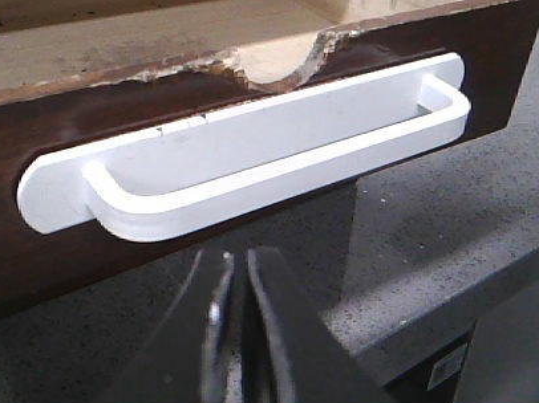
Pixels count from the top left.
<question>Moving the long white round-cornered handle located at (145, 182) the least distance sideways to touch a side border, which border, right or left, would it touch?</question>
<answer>left</answer>
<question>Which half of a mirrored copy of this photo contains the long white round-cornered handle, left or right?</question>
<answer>right</answer>
